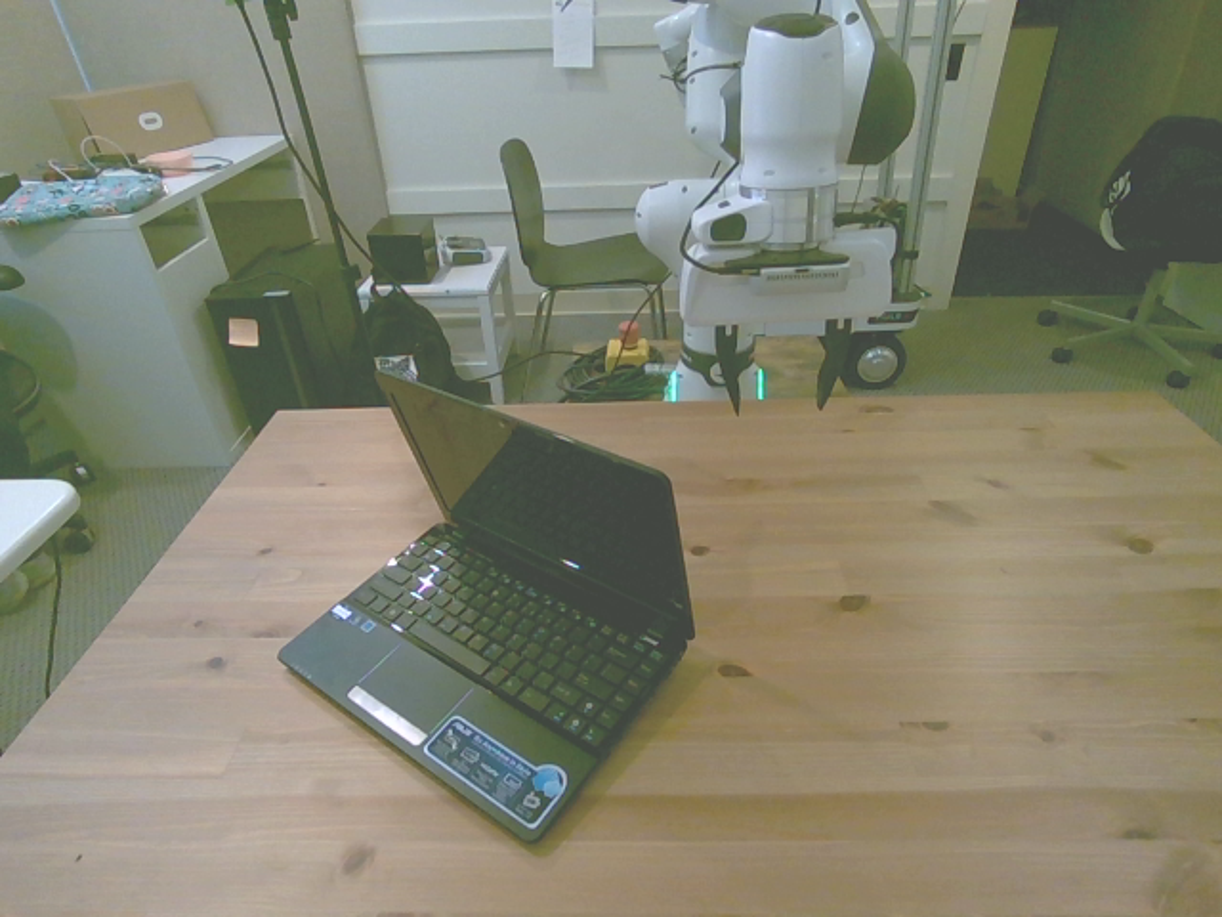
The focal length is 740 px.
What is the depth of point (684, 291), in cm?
69.1
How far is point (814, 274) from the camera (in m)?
0.688
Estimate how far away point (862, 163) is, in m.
0.718
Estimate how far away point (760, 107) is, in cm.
61.0
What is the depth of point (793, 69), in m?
0.587
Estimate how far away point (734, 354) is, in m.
0.729
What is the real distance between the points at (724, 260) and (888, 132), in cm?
19.3
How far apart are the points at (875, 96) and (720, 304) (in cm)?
22.7
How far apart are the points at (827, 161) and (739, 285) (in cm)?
12.7
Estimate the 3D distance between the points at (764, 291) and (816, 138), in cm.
13.8
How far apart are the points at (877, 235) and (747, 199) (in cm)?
12.8
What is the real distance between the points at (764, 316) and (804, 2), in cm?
34.7
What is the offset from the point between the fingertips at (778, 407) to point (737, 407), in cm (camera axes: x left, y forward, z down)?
4.3, -1.2, 0.1
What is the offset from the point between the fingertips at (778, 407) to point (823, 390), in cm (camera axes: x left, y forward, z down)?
-4.1, -2.2, -1.6
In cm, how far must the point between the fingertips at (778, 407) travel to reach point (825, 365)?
6.5
